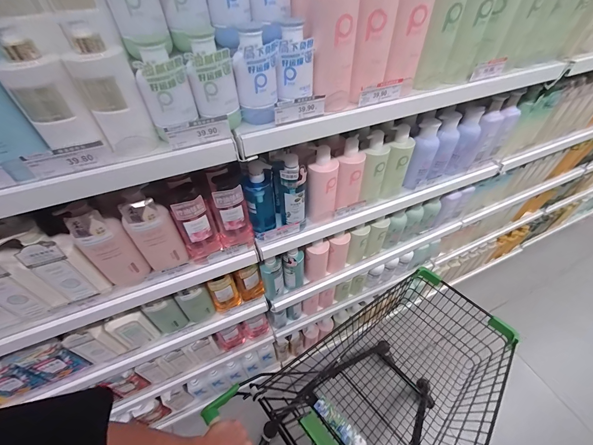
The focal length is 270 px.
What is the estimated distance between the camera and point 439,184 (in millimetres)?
889

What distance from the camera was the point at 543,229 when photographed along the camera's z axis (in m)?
1.785

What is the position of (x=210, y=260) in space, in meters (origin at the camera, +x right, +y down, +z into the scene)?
(-0.212, 0.094, 0.661)

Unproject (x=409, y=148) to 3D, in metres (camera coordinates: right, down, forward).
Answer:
(0.303, -0.200, 0.718)

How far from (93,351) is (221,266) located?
425 millimetres

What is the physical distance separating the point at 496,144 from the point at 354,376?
3.217 ft

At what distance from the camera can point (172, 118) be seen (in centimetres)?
40.5

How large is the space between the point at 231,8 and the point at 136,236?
444mm

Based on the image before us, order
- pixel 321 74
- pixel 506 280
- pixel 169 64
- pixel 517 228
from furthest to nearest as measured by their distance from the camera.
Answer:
1. pixel 506 280
2. pixel 517 228
3. pixel 321 74
4. pixel 169 64

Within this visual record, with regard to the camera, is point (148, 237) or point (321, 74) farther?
point (148, 237)

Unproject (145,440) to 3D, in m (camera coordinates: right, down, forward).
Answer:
(-0.228, 0.328, 0.404)

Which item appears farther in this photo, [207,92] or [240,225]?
[240,225]

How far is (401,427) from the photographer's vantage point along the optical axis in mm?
946

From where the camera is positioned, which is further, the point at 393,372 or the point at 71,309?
the point at 393,372

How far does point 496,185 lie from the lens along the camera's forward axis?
1.086 metres

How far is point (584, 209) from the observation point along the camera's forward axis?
189.9 centimetres

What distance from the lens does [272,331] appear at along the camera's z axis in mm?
1147

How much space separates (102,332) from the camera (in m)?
0.688

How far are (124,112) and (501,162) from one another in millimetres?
1113

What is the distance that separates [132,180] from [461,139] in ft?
2.793

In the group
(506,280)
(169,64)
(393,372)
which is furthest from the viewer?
(506,280)

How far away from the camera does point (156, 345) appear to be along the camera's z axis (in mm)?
826

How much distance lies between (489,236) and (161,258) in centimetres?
164.0
